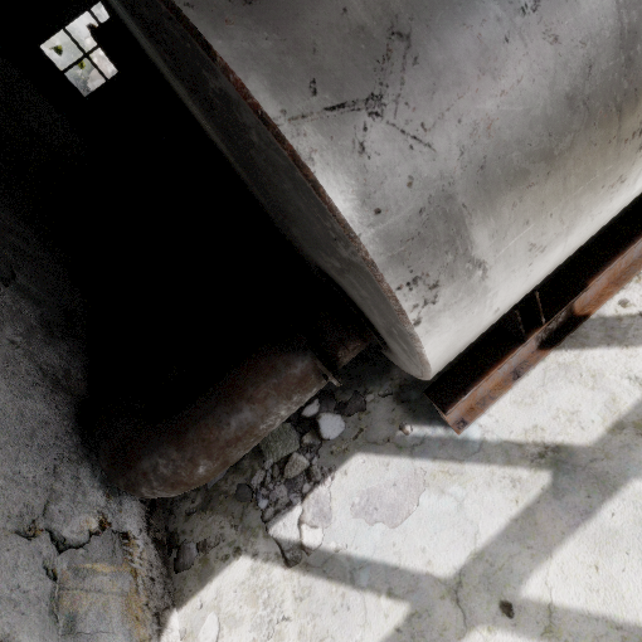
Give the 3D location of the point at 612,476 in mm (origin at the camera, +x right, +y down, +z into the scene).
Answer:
(1847, 970, 2630)

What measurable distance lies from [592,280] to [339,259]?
2.18 meters

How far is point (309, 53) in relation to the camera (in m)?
1.32

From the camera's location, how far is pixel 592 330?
3206 millimetres

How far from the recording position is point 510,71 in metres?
1.48

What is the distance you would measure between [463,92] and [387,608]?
309cm

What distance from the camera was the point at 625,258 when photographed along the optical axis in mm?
3247

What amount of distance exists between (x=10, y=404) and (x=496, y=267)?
13.0ft

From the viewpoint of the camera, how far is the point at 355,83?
53.6 inches

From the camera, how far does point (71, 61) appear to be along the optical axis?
23743 millimetres

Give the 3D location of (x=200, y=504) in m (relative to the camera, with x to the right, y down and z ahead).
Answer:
(-1.18, 1.77, 4.12)

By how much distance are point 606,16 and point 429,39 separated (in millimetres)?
792

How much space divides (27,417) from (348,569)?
9.69 feet

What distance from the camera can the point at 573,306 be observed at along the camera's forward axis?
3.25 m

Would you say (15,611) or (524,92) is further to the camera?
(15,611)

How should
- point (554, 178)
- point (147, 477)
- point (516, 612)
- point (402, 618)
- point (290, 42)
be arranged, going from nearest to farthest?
point (290, 42) < point (554, 178) < point (516, 612) < point (402, 618) < point (147, 477)

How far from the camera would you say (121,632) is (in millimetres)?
3016

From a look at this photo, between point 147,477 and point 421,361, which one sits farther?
point 147,477

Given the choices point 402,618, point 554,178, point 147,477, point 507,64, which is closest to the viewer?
point 507,64

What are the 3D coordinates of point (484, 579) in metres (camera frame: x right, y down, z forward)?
(1.03, 1.61, 2.66)

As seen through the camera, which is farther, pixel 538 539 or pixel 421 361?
pixel 538 539

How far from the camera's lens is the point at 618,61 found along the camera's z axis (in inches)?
63.7

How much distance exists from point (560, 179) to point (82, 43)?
109ft
